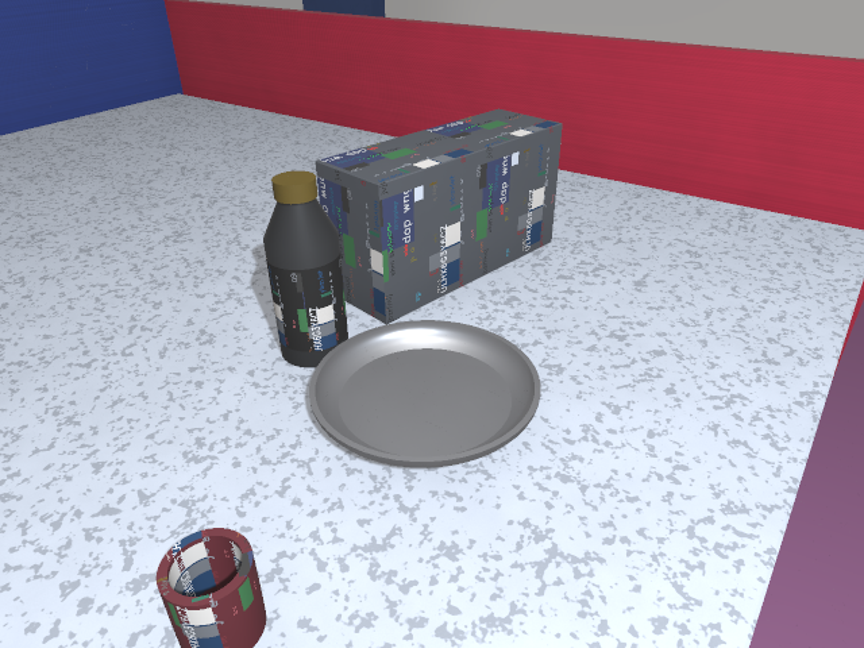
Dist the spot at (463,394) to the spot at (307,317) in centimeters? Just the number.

12.6

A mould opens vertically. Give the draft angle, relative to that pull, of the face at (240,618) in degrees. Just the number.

1

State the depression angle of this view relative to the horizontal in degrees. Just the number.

32

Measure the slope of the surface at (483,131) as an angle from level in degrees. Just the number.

0

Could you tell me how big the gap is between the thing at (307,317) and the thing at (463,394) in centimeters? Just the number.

0.5

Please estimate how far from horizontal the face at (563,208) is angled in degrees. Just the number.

0

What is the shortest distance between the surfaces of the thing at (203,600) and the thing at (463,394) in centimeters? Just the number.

9.7

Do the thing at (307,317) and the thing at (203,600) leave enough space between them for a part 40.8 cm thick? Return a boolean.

false

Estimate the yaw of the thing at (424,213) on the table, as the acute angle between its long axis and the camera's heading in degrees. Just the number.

46

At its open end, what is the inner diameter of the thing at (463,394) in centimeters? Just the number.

15.1

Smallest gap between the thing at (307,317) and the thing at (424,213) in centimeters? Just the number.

3.5

